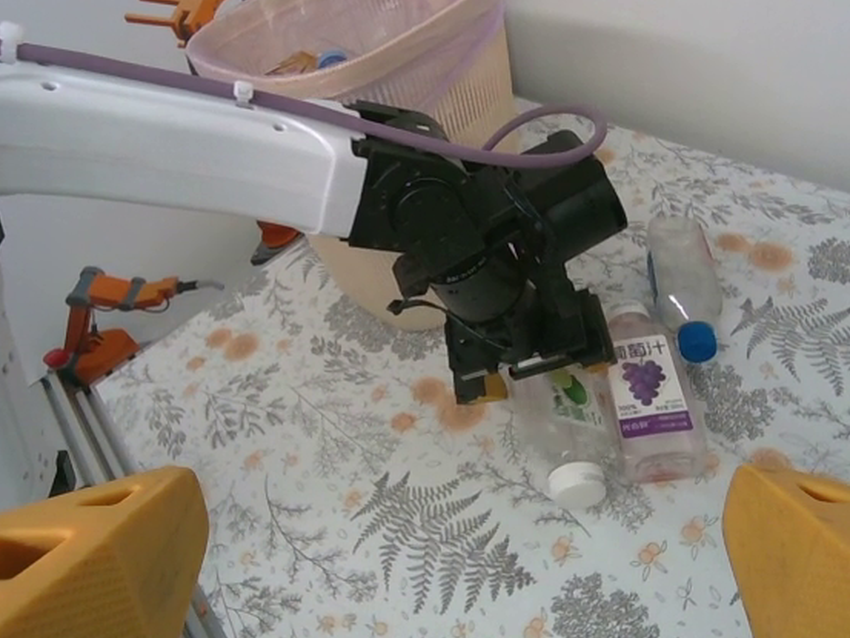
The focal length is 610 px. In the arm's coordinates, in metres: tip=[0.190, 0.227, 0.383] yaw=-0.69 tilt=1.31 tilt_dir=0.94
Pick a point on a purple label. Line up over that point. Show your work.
Purple label: pixel (677, 420)
Going straight down, the gripper lands: below the picture
Gap right in the picture ≈ 0.091 m
Gap up in the picture ≈ 0.218 m
Picture right, in the arm's axes = (cos(yaw), sin(yaw)) = (cos(-0.69), sin(-0.69)) = (0.771, -0.637)
Picture up, in the arm's axes = (-sin(yaw), cos(yaw)) = (0.637, 0.771)
Move = gap right × picture right + gap up × picture up = 0.091 × (0.771, -0.637) + 0.218 × (0.637, 0.771) = (0.209, 0.110) m
Goal = tip + move = (0.190, 0.227) + (0.209, 0.110) = (0.399, 0.337) m
Distance to move = √(0.209² + 0.110²) = 0.236 m
Lined up before the move (within 0.02 m)? 0.236 ≥ 0.02, so no
